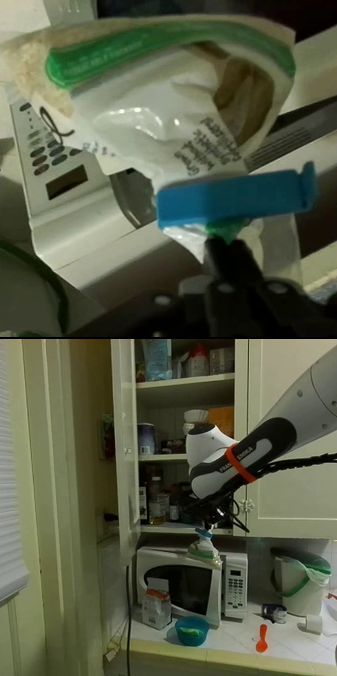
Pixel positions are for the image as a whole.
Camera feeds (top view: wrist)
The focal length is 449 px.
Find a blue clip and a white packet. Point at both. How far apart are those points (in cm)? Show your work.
Blue clip: at (231, 197), depth ≈ 15.3 cm
White packet: at (139, 126), depth ≈ 15.1 cm
Difference in the image plane ≈ 3.9 cm
Depth difference = 15.3 - 15.1 = 0.2 cm
Total distance = √(difference in the image plane² + depth difference²) = √(3.9² + 0.2²) = 3.9 cm
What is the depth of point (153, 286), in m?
0.440
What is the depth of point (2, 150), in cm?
58.5
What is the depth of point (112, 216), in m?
0.349
